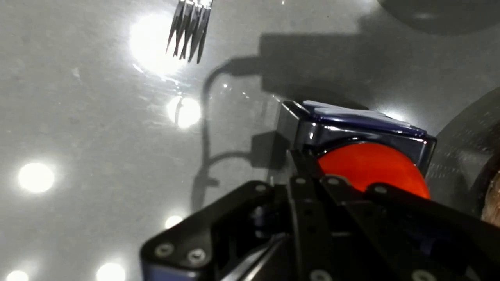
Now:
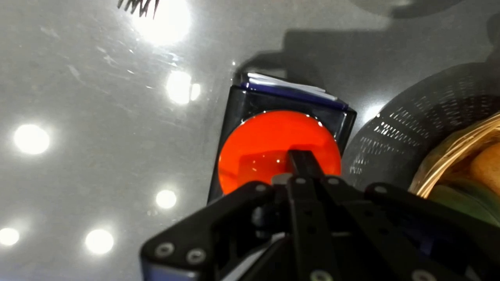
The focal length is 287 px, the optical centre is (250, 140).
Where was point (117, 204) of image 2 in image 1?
hidden
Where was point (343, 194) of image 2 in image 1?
on the gripper
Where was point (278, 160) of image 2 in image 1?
hidden
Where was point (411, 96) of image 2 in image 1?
[474, 113]
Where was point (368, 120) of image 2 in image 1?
hidden
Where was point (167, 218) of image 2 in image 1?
hidden
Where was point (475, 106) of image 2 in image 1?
out of view
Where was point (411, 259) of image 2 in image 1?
on the gripper
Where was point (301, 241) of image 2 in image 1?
on the gripper
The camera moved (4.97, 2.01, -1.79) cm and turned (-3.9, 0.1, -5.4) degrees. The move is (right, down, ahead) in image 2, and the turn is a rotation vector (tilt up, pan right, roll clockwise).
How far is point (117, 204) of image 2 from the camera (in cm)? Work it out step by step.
Match in image 1: hidden, so can't triangulate
Estimated depth ≈ 31.2 cm
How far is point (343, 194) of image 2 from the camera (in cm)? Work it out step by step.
Match in image 1: it moves with the camera, so can't triangulate
Estimated depth ≈ 11.8 cm
